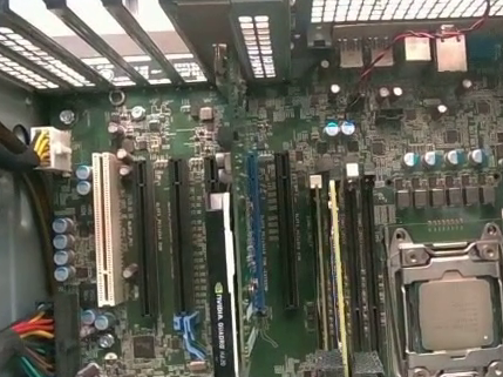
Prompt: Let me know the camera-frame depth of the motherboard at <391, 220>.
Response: I'd estimate 11 inches.

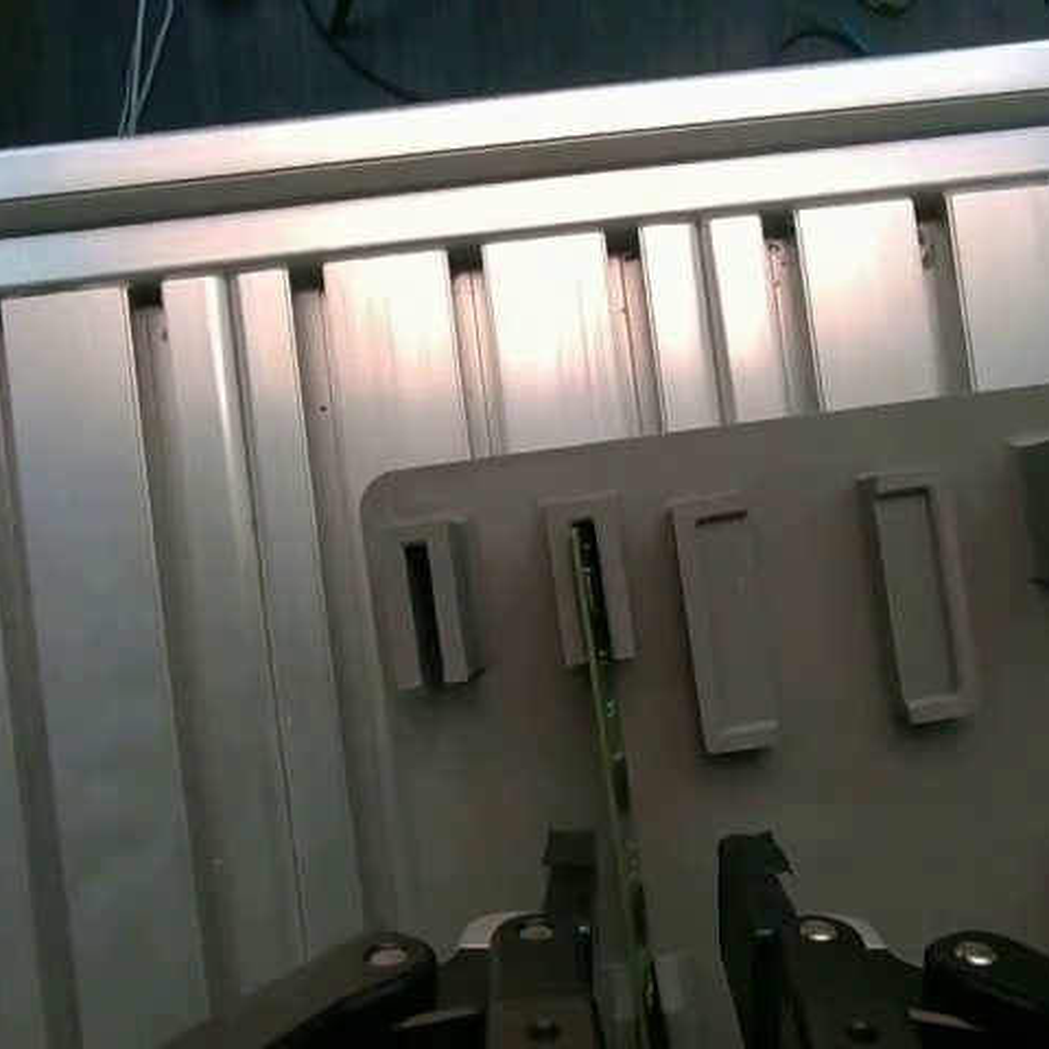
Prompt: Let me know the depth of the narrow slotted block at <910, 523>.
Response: I'd estimate 8 inches.

